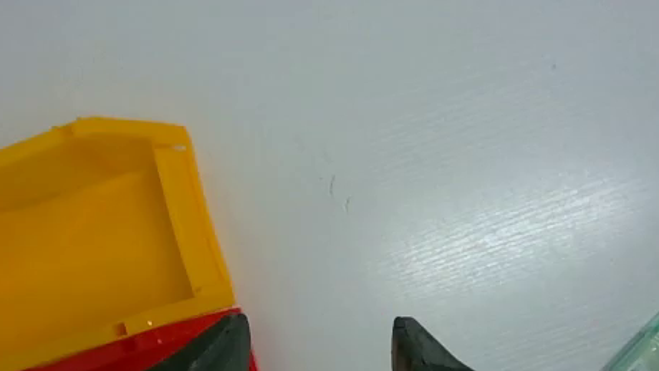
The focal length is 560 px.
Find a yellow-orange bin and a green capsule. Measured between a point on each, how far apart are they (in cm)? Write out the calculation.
Yellow-orange bin: at (50, 247), depth ~ 37.3 cm
Green capsule: at (652, 350), depth ~ 37.3 cm
Difference across the image ~ 41.0 cm
Depth difference = 37.3 - 37.3 = 0.0 cm
Distance = sqrt(difference across the image**2 + depth difference**2) = sqrt(41.0**2 + 0.0**2) = 41.0 cm
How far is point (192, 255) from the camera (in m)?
0.33
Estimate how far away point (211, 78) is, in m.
0.39
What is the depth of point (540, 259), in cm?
38.6
